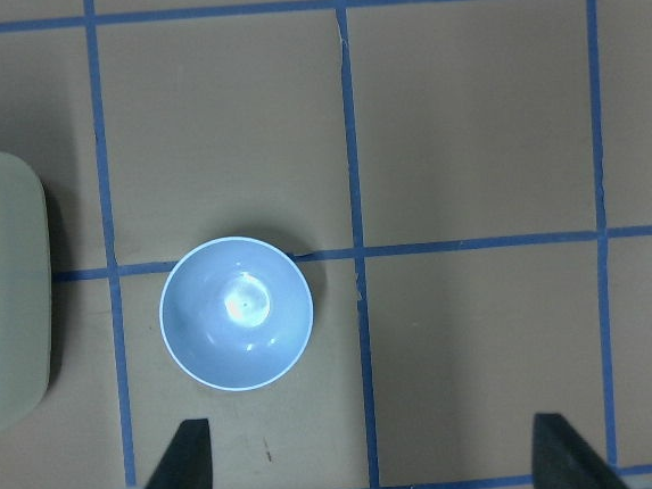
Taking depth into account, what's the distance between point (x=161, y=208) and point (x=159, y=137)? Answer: 7cm
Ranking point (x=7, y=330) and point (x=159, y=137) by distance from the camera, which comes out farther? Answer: point (x=159, y=137)
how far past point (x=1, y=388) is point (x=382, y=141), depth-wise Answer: 9cm
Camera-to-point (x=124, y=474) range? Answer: 53cm
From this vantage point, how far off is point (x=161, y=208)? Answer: 52cm
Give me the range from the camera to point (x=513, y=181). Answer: 52cm
